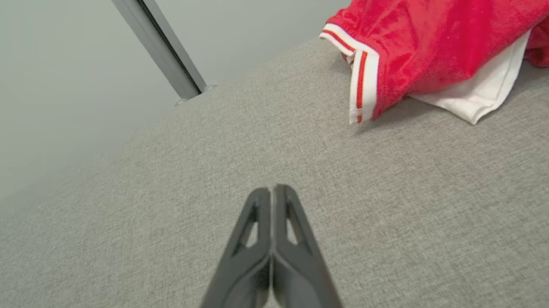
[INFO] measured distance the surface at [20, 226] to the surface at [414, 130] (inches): 15.2
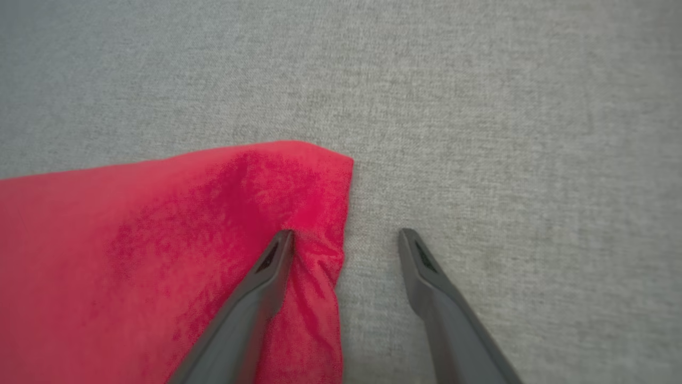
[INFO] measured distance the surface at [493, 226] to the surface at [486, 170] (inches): 0.8
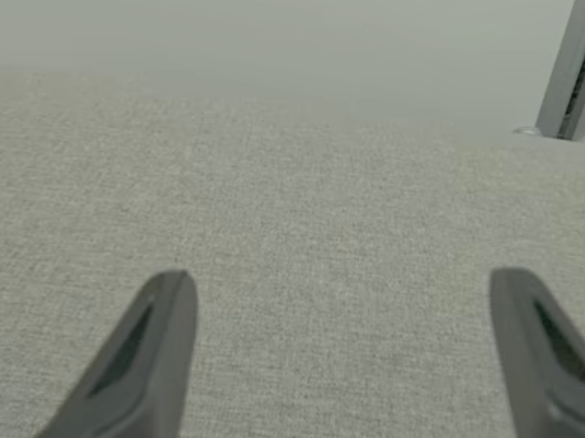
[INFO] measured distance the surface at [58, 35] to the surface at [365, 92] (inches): 13.3
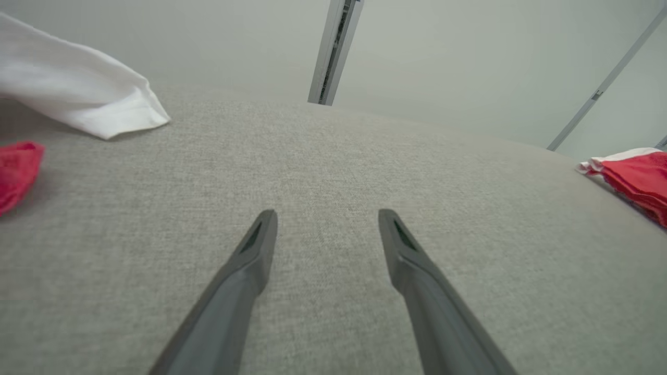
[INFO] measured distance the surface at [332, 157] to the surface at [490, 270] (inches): 4.7
